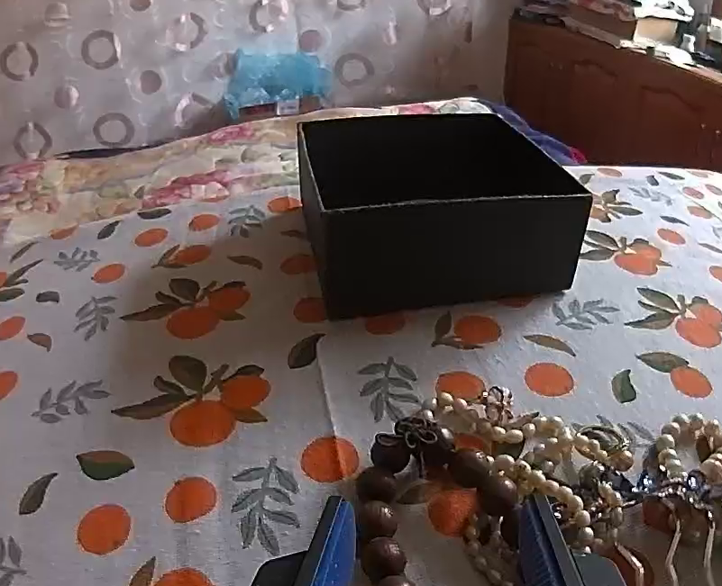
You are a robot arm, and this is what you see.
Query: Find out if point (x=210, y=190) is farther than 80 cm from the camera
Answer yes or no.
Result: yes
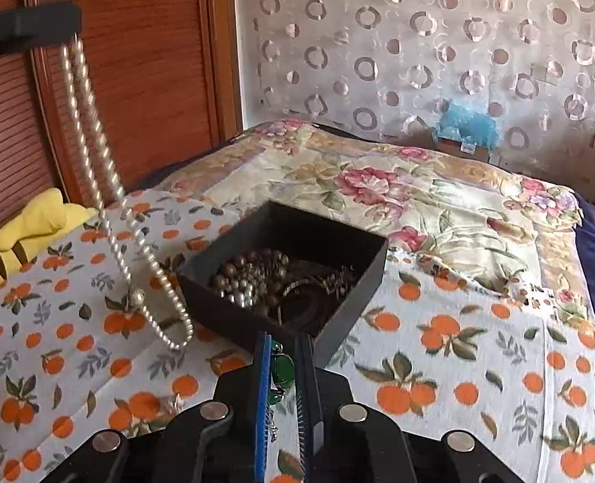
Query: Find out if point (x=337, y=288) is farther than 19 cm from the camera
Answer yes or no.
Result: yes
